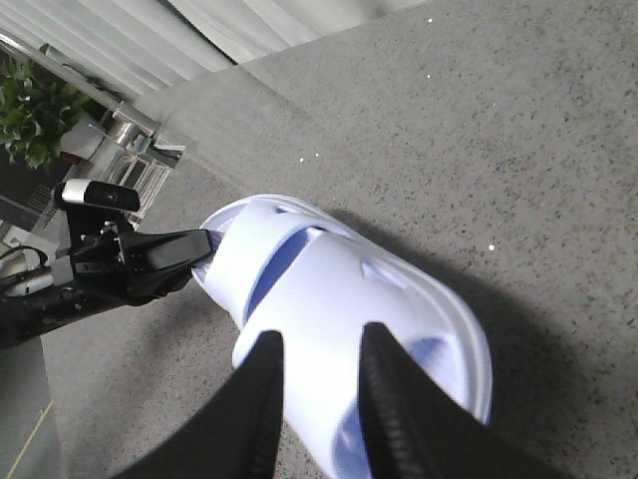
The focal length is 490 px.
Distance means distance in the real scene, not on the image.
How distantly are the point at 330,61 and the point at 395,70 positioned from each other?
0.496ft

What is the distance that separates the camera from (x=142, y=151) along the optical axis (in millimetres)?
1092

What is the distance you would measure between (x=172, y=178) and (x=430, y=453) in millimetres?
836

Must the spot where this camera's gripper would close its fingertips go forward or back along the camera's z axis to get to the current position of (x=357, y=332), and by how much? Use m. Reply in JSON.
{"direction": "forward", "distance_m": 0.105}

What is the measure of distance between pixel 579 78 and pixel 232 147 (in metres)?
0.495

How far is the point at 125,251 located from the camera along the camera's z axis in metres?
0.390

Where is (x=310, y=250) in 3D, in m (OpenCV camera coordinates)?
(-0.007, 0.012, 0.273)

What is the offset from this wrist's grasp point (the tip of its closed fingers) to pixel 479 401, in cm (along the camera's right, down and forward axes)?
(6.2, 3.7, 8.0)

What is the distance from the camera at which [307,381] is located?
221mm

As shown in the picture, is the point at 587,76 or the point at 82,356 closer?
the point at 587,76

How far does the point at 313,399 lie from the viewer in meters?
0.216

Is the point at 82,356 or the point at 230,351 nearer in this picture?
the point at 230,351

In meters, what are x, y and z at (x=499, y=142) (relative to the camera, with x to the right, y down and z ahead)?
(0.120, -0.059, 0.331)

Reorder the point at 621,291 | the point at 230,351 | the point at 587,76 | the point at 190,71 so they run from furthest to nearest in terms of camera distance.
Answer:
the point at 190,71
the point at 230,351
the point at 587,76
the point at 621,291

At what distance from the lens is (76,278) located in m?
0.367

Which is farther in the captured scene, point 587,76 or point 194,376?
point 194,376

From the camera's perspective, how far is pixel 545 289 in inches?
10.10

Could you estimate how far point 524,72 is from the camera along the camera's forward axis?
1.141 feet

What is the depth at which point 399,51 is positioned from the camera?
1.619 feet

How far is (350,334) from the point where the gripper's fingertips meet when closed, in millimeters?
107

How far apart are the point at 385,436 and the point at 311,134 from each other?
1.572 feet

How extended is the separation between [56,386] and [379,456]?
0.792 meters

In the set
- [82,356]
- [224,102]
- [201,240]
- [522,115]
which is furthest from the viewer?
[224,102]

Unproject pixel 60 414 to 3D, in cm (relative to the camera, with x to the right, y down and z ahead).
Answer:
(-35.7, 25.2, 67.0)

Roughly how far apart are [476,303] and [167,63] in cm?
103.3

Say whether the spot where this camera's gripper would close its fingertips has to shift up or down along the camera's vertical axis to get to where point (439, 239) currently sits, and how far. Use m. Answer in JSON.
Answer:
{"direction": "up", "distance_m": 0.025}

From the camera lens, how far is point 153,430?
474mm
